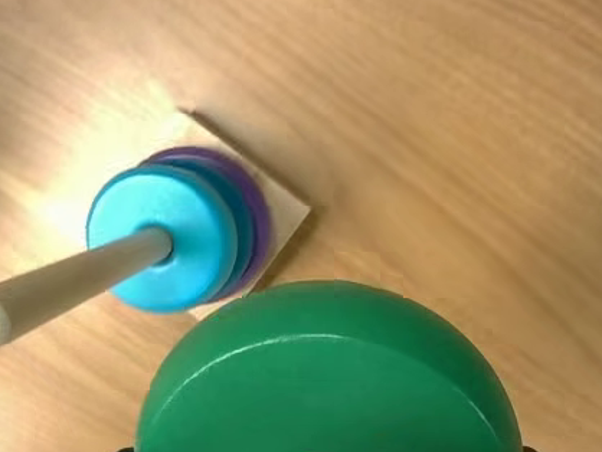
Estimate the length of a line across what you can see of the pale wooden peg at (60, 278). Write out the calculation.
Real span ≈ 1.3 cm
Edge pixels: (52, 263), (74, 306)
Span in the image = sqrt((74 - 52)^2 + (306 - 263)^2) = 48 px
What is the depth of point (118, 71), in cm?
29.1
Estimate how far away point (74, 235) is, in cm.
31.2
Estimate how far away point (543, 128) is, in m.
0.283
